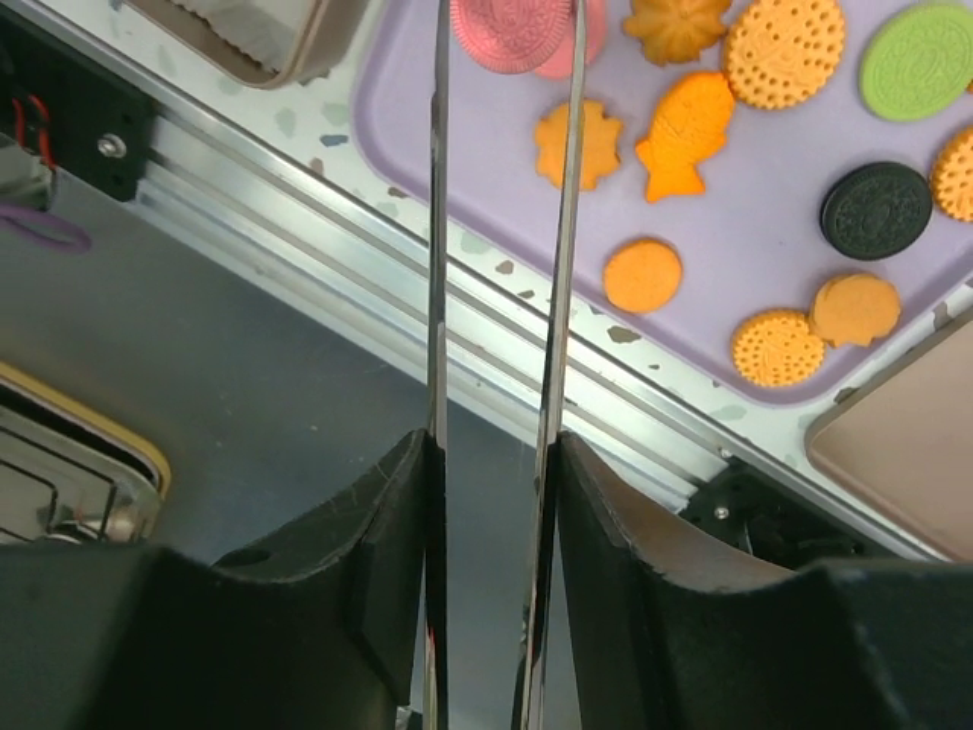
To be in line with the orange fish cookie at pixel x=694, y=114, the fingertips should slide 9.0 cm to the right.
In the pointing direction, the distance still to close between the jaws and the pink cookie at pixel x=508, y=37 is 13.9 cm.
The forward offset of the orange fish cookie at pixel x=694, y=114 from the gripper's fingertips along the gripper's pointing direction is 18.1 cm.
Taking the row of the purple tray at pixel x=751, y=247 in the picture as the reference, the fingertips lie below it.
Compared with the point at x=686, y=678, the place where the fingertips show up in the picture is higher.
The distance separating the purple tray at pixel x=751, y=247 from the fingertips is 22.6 cm.
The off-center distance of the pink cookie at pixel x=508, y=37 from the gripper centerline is 0.5 cm to the right.
